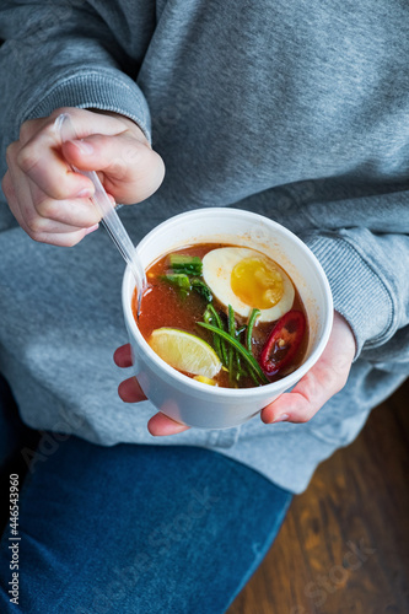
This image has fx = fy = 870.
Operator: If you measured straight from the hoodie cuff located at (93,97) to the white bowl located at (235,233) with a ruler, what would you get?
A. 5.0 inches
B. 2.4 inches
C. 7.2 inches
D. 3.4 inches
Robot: A. 5.0 inches
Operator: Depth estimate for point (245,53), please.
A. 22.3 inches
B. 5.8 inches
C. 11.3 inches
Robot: A. 22.3 inches
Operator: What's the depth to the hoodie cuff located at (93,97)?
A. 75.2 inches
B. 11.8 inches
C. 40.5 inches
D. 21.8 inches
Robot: D. 21.8 inches
